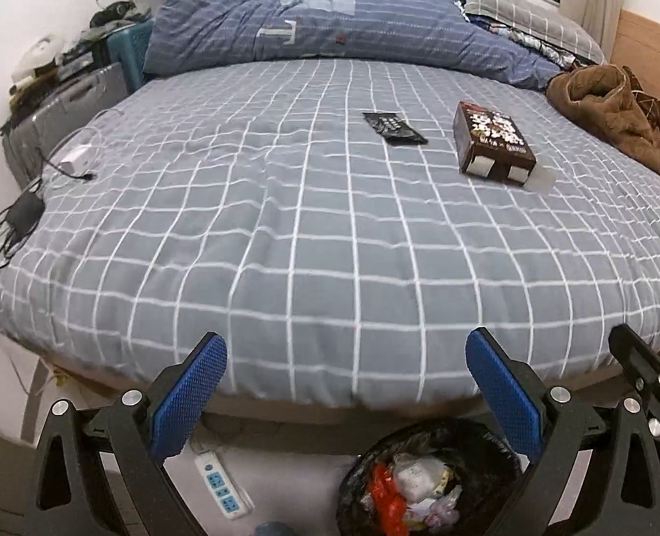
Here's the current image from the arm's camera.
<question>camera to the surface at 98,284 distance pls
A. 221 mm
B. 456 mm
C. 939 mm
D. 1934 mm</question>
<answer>A.</answer>
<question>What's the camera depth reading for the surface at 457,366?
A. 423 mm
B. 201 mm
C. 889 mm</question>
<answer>B.</answer>
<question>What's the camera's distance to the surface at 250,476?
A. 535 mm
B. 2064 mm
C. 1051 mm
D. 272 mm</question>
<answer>A.</answer>
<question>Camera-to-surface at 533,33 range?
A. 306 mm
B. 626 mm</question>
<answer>B.</answer>
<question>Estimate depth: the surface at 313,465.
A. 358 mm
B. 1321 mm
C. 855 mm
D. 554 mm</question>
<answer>D.</answer>
